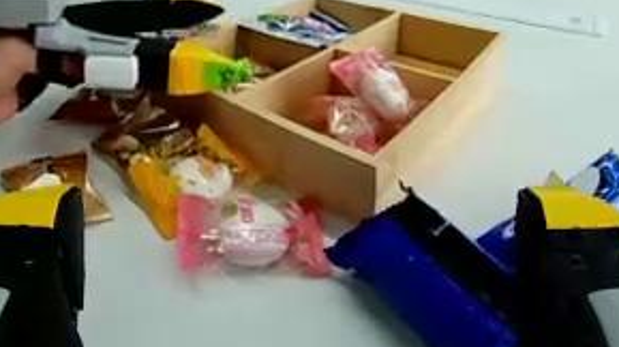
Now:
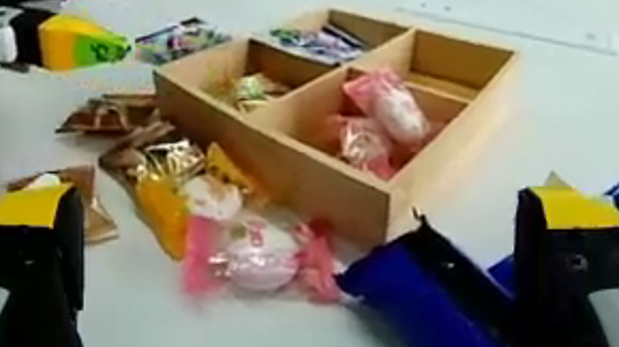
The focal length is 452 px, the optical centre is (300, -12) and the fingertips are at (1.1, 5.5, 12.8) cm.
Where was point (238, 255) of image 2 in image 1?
[230, 232]
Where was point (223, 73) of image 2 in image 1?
[212, 58]
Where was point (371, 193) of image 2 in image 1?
[358, 167]
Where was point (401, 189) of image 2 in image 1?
[387, 162]
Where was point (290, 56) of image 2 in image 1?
[277, 40]
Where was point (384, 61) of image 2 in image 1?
[369, 42]
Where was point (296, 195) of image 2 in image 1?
[285, 173]
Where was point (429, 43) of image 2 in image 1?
[414, 26]
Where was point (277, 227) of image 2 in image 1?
[267, 204]
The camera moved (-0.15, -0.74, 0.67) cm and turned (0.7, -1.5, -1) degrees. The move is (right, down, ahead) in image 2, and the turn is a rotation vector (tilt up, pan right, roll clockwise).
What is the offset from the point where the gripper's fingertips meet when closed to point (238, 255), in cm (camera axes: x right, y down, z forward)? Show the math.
In image 1: (230, 232)
Lens distortion: too large to triangulate
Depth: about 17.9 cm
Right of the camera: about -2.8 cm
Down from the camera: about 12.2 cm
From the fingertips = (right, down, depth) - fingertips = (-2.8, 12.2, 17.9) - (1.1, 5.5, 12.8) = (-3.9, 6.7, 5.1) cm
Between the fingers? no
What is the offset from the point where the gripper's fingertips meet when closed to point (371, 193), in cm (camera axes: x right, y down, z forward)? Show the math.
In image 1: (358, 167)
Lens distortion: too large to triangulate
Depth: about 19.0 cm
Right of the camera: about 3.3 cm
Down from the camera: about 9.4 cm
From the fingertips = (right, down, depth) - fingertips = (3.3, 9.4, 19.0) - (1.1, 5.5, 12.8) = (2.2, 3.9, 6.2) cm
Between the fingers? no
